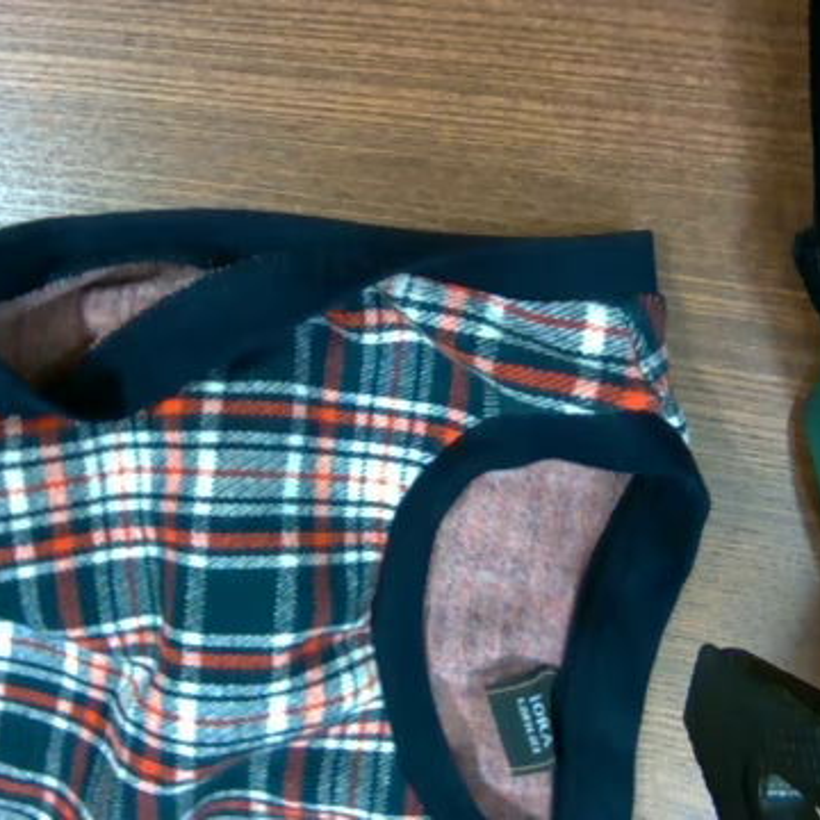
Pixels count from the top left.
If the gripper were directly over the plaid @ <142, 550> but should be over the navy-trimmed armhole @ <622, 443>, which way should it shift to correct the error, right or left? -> right
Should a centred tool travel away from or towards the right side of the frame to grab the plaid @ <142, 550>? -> away from
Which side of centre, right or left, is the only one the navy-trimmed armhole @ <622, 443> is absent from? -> left
